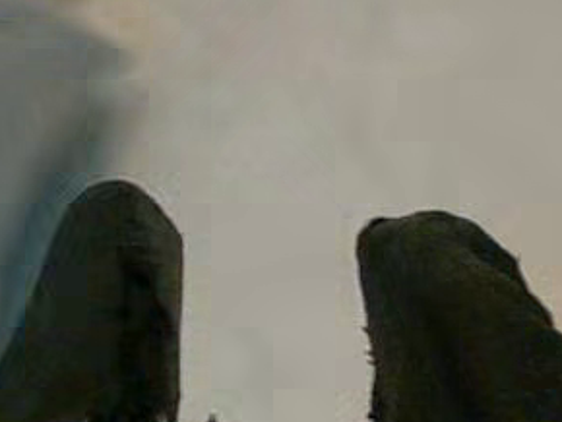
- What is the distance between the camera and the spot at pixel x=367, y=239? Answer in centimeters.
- 9.2 centimeters, roughly.
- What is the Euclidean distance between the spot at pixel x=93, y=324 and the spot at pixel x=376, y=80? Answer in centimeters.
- About 26.6 centimeters.
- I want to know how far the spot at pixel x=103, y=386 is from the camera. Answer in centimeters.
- 6.5 centimeters, roughly.
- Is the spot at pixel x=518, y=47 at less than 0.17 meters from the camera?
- nope
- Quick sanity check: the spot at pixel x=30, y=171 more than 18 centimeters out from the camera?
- yep
